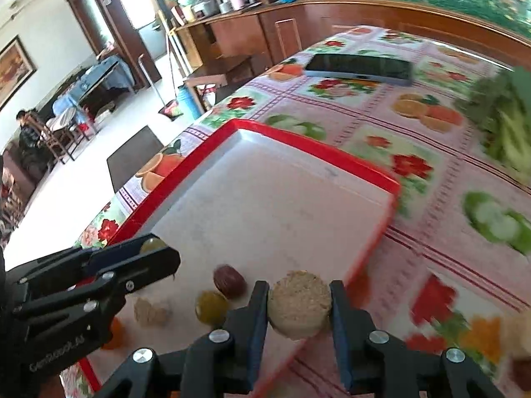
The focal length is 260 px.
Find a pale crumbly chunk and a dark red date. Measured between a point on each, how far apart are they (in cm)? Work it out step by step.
Pale crumbly chunk: at (152, 311), depth: about 16.5 cm
Dark red date: at (228, 280), depth: about 17.7 cm
Gap in the image plane: about 6.6 cm
Depth gap = 17.7 - 16.5 = 1.2 cm
Distance = sqrt(gap in the image plane^2 + depth gap^2) = sqrt(6.6^2 + 1.2^2) = 6.7 cm
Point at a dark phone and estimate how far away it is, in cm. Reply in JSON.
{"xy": [358, 67], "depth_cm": 32.0}
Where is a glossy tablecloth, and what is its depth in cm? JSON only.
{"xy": [487, 184], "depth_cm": 19.4}
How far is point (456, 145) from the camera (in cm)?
22.6
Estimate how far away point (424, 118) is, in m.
0.255
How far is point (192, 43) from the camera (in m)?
1.455
